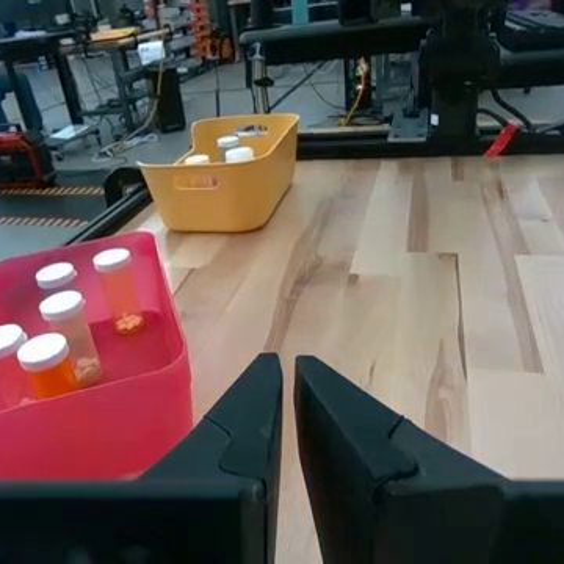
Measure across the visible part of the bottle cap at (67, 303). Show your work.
True span ≈ 2.6 cm
Opposite edges: (42, 312), (82, 299)
Span in pixels = √((82 - 42)² + (312 - 299)²) = 42 px
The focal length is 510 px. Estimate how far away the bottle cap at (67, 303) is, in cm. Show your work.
Depth = focal length × true span / span in pixels = 510 × 2.6 / 42 = 31.6 cm
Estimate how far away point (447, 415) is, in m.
0.302
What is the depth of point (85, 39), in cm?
362.9
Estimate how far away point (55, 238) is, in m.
2.350
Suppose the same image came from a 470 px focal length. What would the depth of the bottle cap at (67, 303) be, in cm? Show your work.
Depth = focal length × true span / span in pixels = 470 × 2.6 / 42 = 29.1 cm
